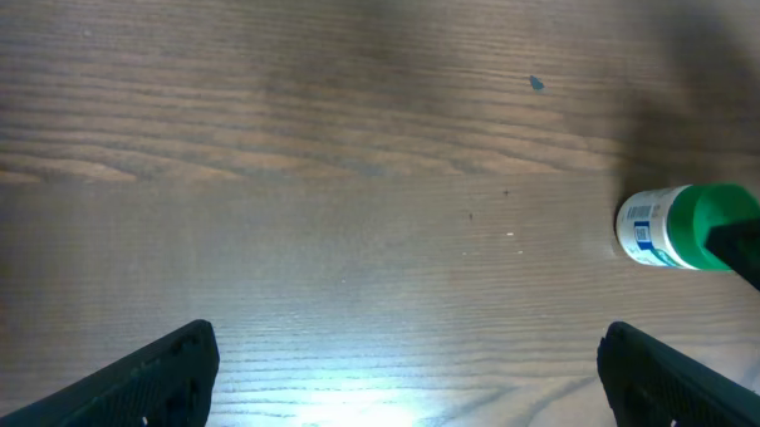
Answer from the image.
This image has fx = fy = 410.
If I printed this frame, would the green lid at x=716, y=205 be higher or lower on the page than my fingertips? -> Higher.
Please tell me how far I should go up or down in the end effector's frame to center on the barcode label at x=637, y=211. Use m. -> Down by 0.087 m.
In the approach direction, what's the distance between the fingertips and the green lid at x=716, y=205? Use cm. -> About 19.2 cm.
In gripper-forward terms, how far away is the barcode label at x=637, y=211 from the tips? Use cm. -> About 23.5 cm.
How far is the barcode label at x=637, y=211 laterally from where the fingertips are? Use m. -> Right by 0.197 m.
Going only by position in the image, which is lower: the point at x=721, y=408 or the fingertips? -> The point at x=721, y=408.
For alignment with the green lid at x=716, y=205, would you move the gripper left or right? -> Right.
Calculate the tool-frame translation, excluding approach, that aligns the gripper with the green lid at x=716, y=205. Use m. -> Right by 0.226 m; down by 0.059 m.
